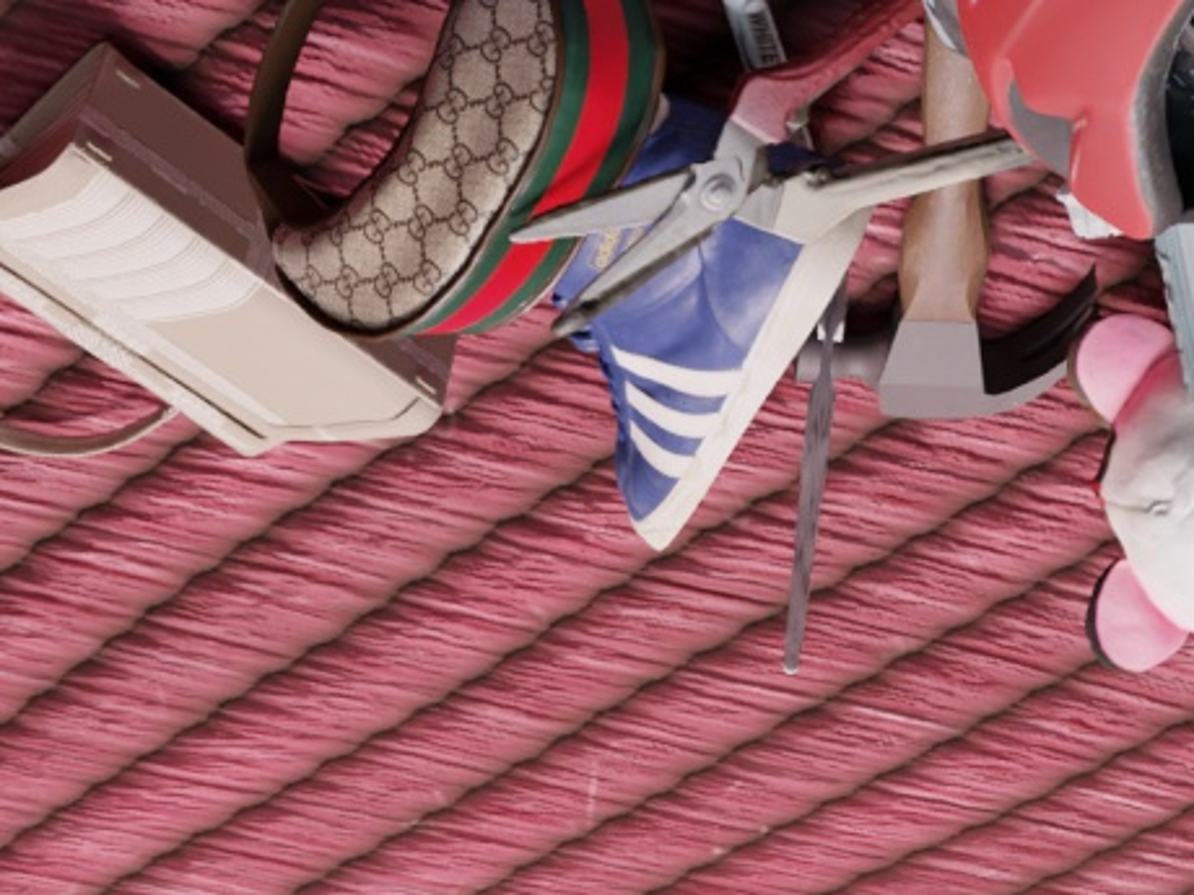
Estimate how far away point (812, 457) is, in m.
0.81
